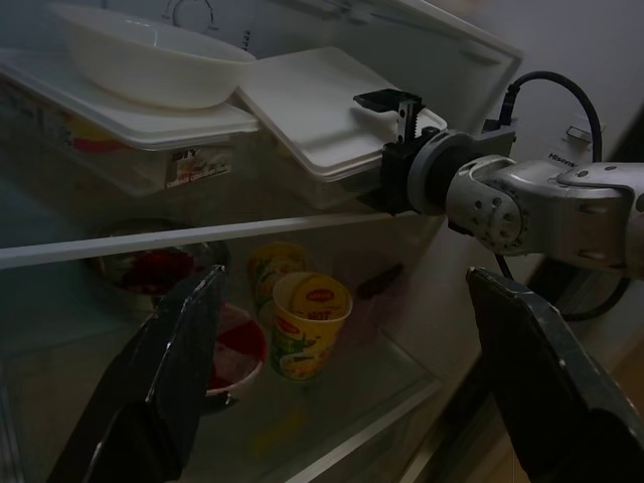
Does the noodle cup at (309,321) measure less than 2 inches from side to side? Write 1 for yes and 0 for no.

0

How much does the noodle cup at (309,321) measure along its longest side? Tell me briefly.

4.7 inches, roughly.

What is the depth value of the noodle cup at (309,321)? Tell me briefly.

16.0 inches from the camera.

